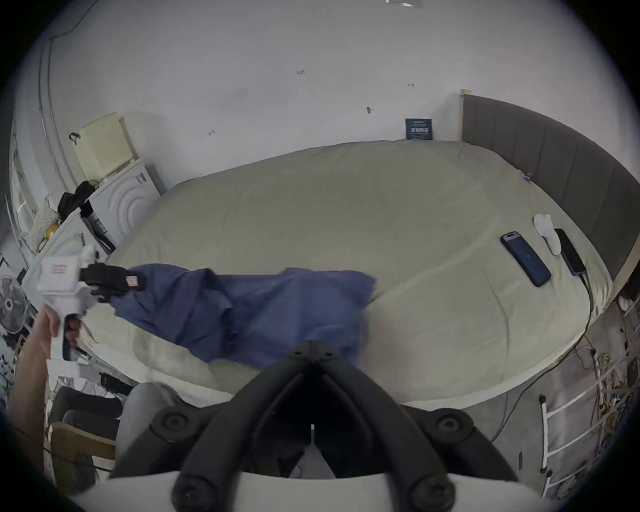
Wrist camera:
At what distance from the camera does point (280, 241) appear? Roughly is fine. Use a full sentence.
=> The distance from the camera to point (280, 241) is 44 cm.
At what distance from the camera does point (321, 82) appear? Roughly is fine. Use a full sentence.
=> The distance from the camera to point (321, 82) is 81 cm.
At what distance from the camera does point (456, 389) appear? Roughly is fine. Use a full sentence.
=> The distance from the camera to point (456, 389) is 18 cm.
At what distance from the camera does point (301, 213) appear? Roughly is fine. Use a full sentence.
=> The distance from the camera to point (301, 213) is 51 cm.
